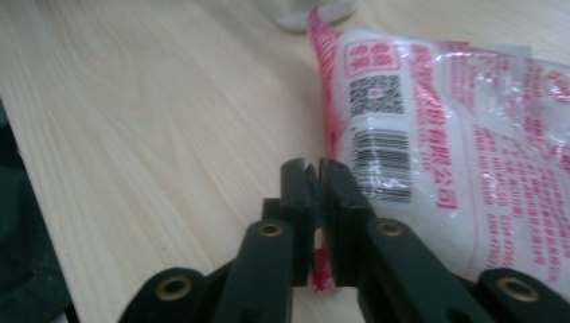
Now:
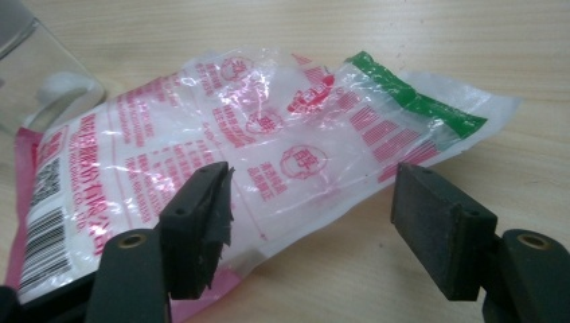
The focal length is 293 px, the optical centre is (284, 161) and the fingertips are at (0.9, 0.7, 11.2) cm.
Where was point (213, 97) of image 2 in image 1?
[529, 102]
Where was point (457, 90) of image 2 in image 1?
out of view
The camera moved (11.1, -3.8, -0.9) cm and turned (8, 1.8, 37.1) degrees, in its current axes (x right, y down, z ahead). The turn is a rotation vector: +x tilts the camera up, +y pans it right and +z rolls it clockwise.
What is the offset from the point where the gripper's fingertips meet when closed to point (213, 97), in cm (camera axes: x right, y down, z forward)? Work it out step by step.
Same point in image 1: (529, 102)
Lens distortion: small
Without the rotation = (529, 102) rotated by (-8, -1.8, -37.1) degrees = (437, 19)
Disparity in x = 437 − 213 = 224 px
Pixels from centre = 437 − 284 = 153 px
Depth = (focal length × move right − pixels from centre × move ahead) ÷ disparity = (293 × 11.1 − 153 × (-0.9)) ÷ 224 = (3252.3 − (-137.7)) ÷ 224 = 3390 ÷ 224 = 15.1 cm
Right of the camera = (x − centre x) × depth ÷ focal length = (213 − 284) × 15.1 ÷ 293 = -3.7 cm
Down from the camera = (y − centre y) × depth ÷ focal length = (97 − 161) × 15.1 ÷ 293 = -3.3 cm
Offset = (right, down, depth) − fingertips = (-3.7, -3.3, 15.1) − (0.9, 0.7, 11.2) = (-4.6, -4.0, 3.9) cm
Would closing now pinch that exact spot? no
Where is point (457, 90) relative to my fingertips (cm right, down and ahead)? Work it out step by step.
Same point in image 1: out of view, so can't triangulate
Depth by eye ≈ 12.1 cm
Right of the camera = (x − centre x) × depth ÷ focal length = (457 − 284) × 12.1 ÷ 293 = 7.1 cm
Down from the camera = (y − centre y) × depth ÷ focal length = (90 − 161) × 12.1 ÷ 293 = -2.9 cm
Offset = (right, down, depth) − fingertips = (7.1, -2.9, 12.1) − (0.9, 0.7, 11.2) = (6.2, -3.6, 0.9) cm
Would closing now pinch that exact spot? no
